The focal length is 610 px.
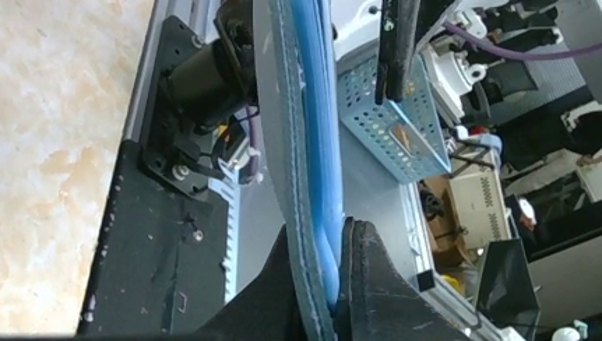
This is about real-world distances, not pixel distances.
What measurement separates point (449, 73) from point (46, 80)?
3.868ft

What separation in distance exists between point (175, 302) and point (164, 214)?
0.07 m

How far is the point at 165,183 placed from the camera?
478mm

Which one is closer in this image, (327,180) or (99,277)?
(327,180)

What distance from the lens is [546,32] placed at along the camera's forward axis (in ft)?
4.45

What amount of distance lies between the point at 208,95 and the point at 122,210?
5.05 inches

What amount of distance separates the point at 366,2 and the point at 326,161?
403 millimetres

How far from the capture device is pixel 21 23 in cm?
42.8

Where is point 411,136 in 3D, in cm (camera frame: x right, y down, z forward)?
(16.1, -5.0, 87.3)

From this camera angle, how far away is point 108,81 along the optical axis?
482 mm

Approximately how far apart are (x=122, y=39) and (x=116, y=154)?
0.392 feet

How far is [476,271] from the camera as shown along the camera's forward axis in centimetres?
290.0

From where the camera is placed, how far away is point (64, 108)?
1.412ft

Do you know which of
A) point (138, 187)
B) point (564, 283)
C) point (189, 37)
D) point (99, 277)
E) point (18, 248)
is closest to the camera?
point (18, 248)

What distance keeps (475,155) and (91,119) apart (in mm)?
2797

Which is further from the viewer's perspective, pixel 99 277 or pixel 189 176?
pixel 189 176

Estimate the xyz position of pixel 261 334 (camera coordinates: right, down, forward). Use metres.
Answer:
(-0.005, 0.022, 0.082)

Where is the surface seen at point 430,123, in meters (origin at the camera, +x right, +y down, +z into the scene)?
(0.219, -0.079, 1.006)

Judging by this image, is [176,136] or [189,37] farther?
[189,37]

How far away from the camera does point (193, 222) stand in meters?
0.48

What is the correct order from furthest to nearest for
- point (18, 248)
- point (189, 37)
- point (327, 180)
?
point (189, 37) → point (18, 248) → point (327, 180)

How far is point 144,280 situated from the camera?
421 mm

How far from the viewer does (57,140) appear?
0.41m
